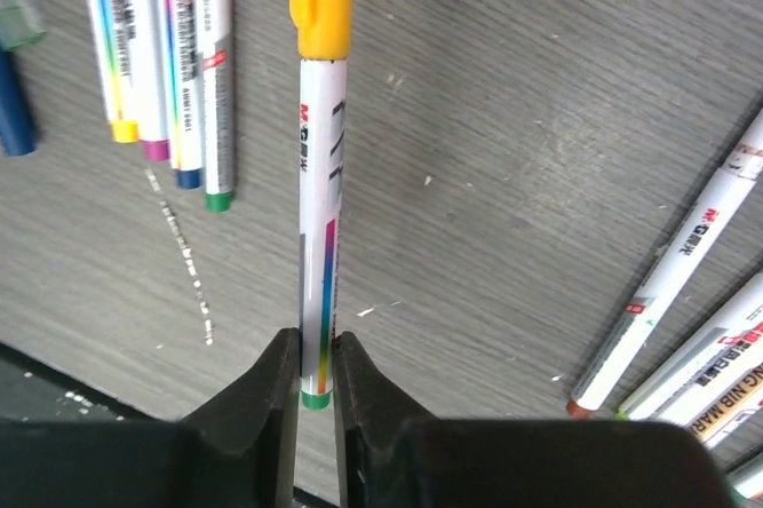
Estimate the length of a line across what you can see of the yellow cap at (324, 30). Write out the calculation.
Actual size ≈ 1.1 cm
Edges: (299, 30), (350, 30)
Size in the image = 350 - 299 = 51 px
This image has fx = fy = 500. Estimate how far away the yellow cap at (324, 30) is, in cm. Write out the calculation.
Depth = focal length × actual size / size in the image = 500 × 1.1 / 51 = 10.8 cm
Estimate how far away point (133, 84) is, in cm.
15.9
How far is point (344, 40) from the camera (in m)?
0.102
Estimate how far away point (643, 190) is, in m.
0.153
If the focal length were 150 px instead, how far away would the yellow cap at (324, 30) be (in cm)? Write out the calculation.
Depth = focal length × actual size / size in the image = 150 × 1.1 / 51 = 3.2 cm
